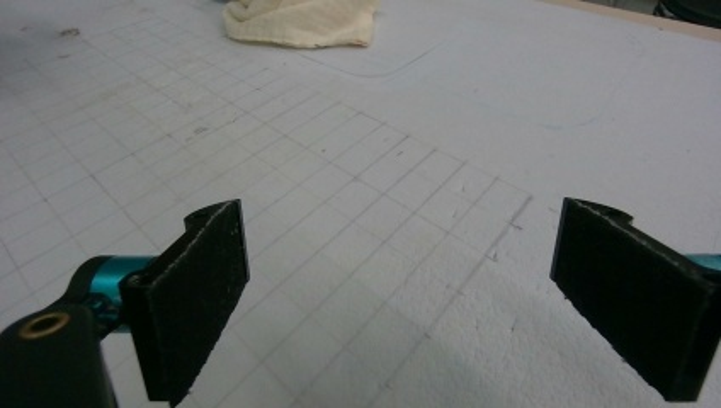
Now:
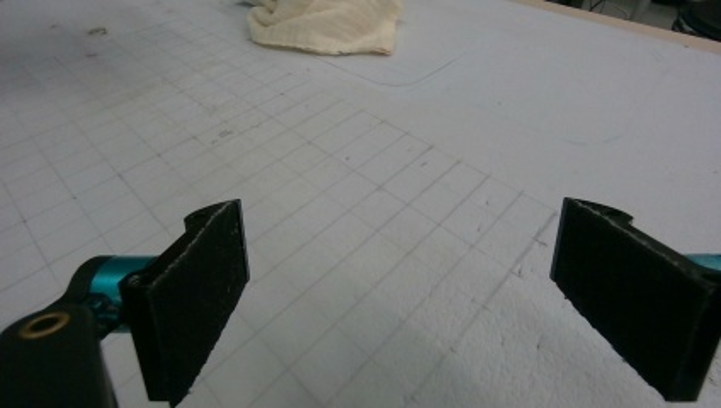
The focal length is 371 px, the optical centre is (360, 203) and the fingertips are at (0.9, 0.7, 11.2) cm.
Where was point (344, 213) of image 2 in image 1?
[320, 204]
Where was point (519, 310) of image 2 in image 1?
[494, 293]
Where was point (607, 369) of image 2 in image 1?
[580, 348]
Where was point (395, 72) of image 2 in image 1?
[372, 63]
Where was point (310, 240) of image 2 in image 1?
[285, 233]
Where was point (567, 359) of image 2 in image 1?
[540, 340]
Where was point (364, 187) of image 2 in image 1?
[340, 179]
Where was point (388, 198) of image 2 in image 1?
[364, 188]
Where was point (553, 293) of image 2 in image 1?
[528, 276]
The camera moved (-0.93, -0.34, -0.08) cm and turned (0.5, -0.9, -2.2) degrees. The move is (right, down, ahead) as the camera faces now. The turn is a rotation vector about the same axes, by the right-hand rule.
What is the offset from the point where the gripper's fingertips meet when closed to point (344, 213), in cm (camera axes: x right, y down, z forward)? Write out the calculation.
Same point in image 1: (320, 204)
Lens distortion: small
Corrected for the turn = (320, 204) rotated by (-0.5, 0.9, 2.2) degrees = (326, 206)
Parallax in x = 326 - 344 = -18 px
Pixels from centre = 326 - 360 = -34 px
Depth = (focal length * move right - pixels from centre * move ahead) / parallax = (371 * (-0.93) - (-34) * (-0.08)) / (-18) = (-345.03 - 2.72) / (-18) = -347.75 / (-18) = 19.3 cm
Right of the camera = (x - centre x) * depth / focal length = (344 - 360) * 19.3 / 371 = -0.8 cm
Down from the camera = (y - centre y) * depth / focal length = (213 - 203) * 19.3 / 371 = 0.5 cm
Offset = (right, down, depth) - fingertips = (-0.8, 0.5, 19.3) - (0.9, 0.7, 11.2) = (-1.7, -0.2, 8.1) cm
Would closing now pinch that exact spot? no
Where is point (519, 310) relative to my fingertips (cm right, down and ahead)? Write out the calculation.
Same point in image 1: (494, 293)
Lens distortion: small
Corrected for the turn = (494, 293) rotated by (-0.5, 0.9, 2.2) degrees = (497, 302)
Parallax in x = 497 - 519 = -22 px
Pixels from centre = 497 - 360 = 137 px
Depth = (focal length * move right - pixels from centre * move ahead) / parallax = (371 * (-0.93) - 137 * (-0.08)) / (-22) = (-345.03 - (-10.96)) / (-22) = -334.07 / (-22) = 15.2 cm
Right of the camera = (x - centre x) * depth / focal length = (519 - 360) * 15.2 / 371 = 6.5 cm
Down from the camera = (y - centre y) * depth / focal length = (310 - 203) * 15.2 / 371 = 4.4 cm
Offset = (right, down, depth) - fingertips = (6.5, 4.4, 15.2) - (0.9, 0.7, 11.2) = (5.6, 3.7, 4.0) cm
Would closing now pinch that exact spot? no
